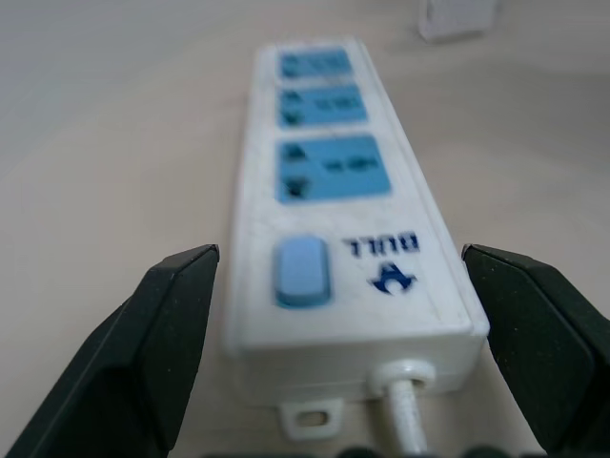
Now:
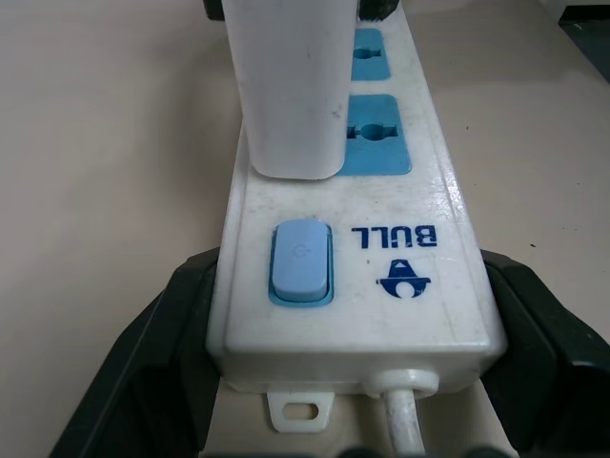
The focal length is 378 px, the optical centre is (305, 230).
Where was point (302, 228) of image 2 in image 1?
moved
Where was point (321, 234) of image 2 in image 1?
moved
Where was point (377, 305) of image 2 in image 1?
moved
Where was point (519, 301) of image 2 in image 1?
on the gripper
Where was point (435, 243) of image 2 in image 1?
moved
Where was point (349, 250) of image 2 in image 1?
moved
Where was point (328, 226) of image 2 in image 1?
moved
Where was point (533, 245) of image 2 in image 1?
out of view
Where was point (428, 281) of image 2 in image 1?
moved
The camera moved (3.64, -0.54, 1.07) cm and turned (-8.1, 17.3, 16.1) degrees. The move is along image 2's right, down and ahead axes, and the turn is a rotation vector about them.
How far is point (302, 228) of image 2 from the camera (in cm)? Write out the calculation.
Match in image 1: it moved, so can't triangulate
Depth ≈ 8.2 cm
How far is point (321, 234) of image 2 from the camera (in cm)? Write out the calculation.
Match in image 1: it moved, so can't triangulate
Depth ≈ 8.1 cm
